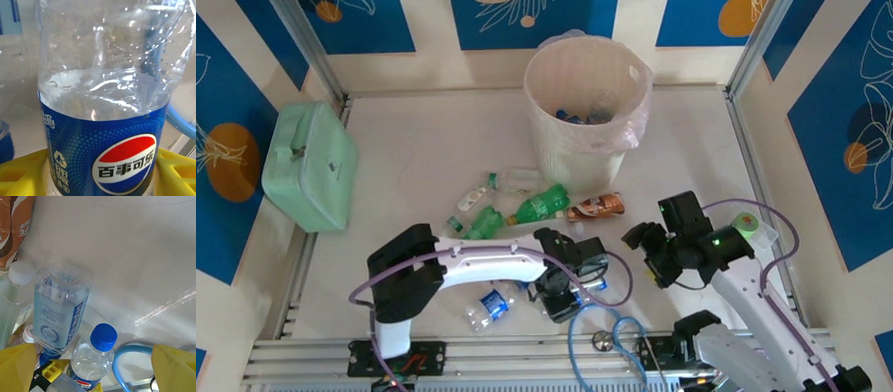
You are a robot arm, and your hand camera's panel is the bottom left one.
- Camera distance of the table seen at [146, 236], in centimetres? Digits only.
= 15.5
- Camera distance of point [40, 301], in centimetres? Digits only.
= 18.0
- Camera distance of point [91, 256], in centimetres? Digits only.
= 19.0
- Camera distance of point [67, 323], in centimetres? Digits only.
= 18.4
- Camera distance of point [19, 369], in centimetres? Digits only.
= 7.3
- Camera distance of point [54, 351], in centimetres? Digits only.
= 23.1
